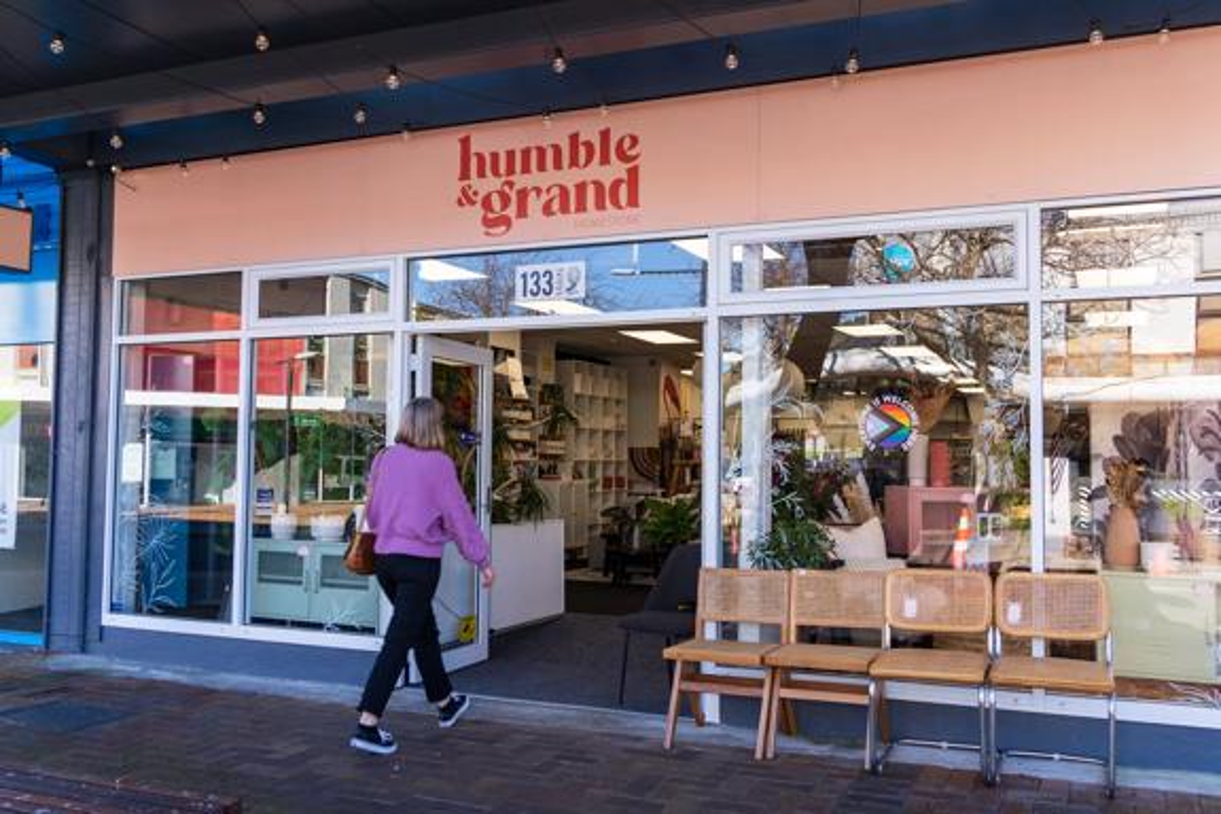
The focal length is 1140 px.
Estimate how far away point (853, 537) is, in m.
5.766
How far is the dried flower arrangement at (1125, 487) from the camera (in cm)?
520.3
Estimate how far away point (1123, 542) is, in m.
5.160
